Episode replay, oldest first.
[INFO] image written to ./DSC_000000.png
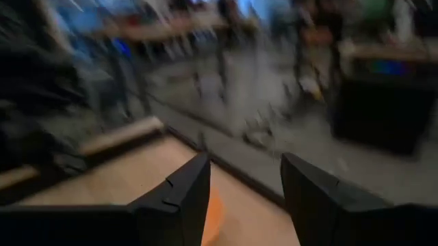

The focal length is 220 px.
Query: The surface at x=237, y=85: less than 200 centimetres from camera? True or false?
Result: False.
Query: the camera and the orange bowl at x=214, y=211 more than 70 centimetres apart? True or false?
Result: False.
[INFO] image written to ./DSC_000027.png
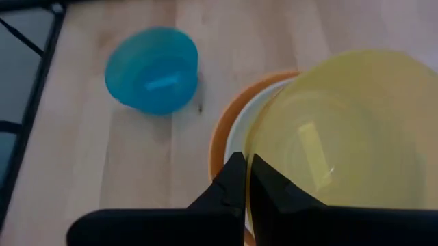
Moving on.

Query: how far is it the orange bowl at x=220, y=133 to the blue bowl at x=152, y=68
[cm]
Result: 19 centimetres.
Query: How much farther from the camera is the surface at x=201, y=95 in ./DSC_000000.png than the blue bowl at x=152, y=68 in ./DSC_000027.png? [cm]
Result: 250 centimetres.
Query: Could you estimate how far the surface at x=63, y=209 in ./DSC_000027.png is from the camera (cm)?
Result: 27 centimetres.
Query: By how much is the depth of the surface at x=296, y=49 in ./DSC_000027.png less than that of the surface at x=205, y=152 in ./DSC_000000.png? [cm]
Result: 31 centimetres.
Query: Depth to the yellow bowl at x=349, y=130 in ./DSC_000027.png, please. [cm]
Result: 14 centimetres.
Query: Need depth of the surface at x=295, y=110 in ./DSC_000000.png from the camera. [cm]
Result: 234 centimetres.
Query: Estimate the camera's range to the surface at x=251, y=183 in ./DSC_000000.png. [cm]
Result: 51 centimetres.
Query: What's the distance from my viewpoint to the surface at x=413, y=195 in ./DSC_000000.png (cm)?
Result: 127 centimetres.
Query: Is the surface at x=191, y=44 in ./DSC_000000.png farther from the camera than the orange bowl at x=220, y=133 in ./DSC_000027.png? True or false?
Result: True.
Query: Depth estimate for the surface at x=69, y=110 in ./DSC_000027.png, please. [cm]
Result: 32 centimetres.
